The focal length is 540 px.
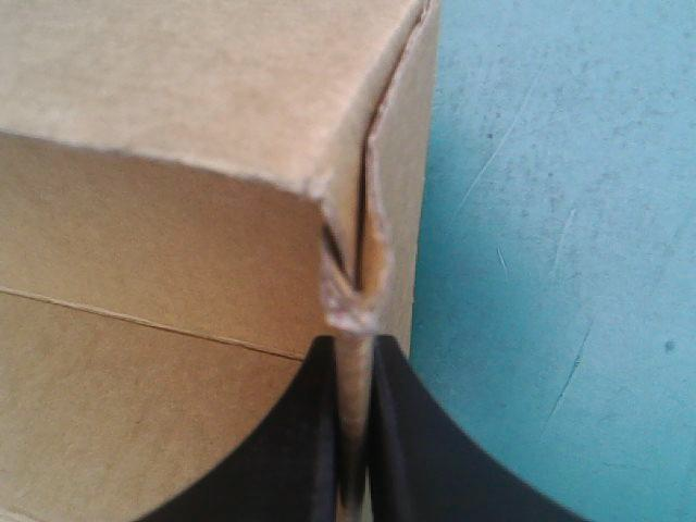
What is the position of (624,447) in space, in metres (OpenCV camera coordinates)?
(0.117, 0.090, 0.229)

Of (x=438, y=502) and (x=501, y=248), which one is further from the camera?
(x=501, y=248)

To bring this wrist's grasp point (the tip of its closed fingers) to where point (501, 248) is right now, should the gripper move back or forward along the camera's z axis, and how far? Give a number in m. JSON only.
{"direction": "forward", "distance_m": 0.116}

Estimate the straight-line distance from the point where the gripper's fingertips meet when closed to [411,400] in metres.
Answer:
0.03

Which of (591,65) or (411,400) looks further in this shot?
(591,65)

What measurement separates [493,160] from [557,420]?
0.382 ft

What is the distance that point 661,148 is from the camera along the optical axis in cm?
22.2

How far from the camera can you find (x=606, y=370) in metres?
0.23

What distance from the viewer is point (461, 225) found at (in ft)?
0.79

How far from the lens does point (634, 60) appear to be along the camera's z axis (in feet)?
0.73

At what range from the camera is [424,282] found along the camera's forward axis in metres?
0.25

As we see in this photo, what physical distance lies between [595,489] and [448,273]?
0.362 ft

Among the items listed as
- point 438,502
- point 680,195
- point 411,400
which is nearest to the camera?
point 438,502

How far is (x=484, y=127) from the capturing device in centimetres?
23.8

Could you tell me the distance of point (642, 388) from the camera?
227mm

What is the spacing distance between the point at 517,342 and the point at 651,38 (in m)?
0.14

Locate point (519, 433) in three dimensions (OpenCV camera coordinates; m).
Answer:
(0.076, 0.087, 0.239)

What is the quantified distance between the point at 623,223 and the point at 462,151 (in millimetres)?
73

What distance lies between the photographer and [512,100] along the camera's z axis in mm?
235

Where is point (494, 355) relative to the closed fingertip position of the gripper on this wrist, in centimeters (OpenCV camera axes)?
(6.4, 2.1, 11.8)

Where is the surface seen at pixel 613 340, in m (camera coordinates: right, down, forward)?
(0.113, 0.045, 0.229)

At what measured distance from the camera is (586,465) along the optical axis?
0.764 feet

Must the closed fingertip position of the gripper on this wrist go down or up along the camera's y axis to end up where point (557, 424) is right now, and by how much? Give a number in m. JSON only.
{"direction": "down", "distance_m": 0.050}

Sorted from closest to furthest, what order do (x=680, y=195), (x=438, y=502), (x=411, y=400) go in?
(x=438, y=502), (x=411, y=400), (x=680, y=195)

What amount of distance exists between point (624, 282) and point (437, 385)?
92 mm
